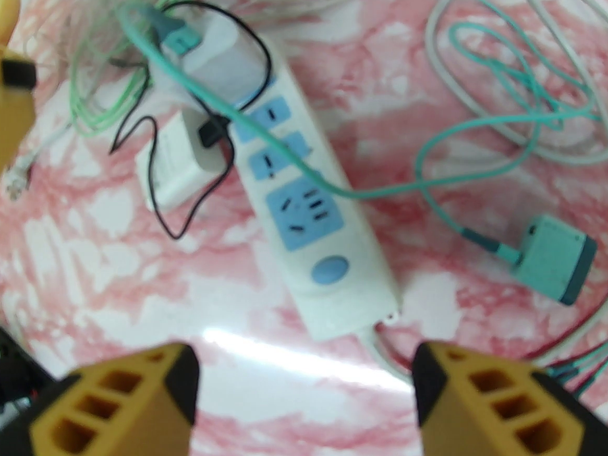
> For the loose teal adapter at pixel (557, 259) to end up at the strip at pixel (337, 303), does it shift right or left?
left
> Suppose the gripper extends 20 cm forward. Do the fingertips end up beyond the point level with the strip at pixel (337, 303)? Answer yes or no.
yes
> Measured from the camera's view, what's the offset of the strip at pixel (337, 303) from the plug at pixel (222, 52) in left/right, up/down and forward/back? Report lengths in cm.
5.5 cm to the right, 12.1 cm down, 2.3 cm forward
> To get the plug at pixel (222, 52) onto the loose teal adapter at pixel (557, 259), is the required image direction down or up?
down
